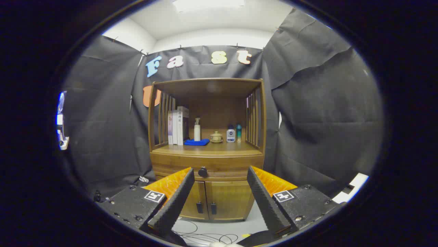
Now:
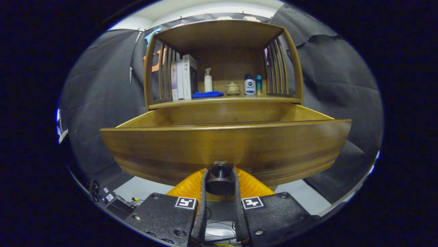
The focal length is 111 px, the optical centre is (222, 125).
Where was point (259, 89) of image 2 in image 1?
[239, 137]
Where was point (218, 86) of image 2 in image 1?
[205, 133]
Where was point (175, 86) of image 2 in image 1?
[170, 133]
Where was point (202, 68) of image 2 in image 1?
[193, 116]
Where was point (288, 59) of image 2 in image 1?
[272, 99]
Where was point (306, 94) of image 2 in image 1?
[284, 132]
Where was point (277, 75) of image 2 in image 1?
[252, 127]
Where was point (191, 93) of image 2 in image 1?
[183, 141]
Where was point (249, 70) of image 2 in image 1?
[232, 118]
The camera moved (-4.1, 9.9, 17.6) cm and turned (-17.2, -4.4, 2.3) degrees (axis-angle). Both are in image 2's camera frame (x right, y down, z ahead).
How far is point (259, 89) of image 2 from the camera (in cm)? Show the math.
Match in image 1: (239, 137)
Lens distortion: too large to triangulate
Depth ≈ 60.9 cm
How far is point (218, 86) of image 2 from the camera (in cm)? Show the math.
Match in image 1: (205, 133)
Lens distortion: too large to triangulate
Depth ≈ 64.3 cm
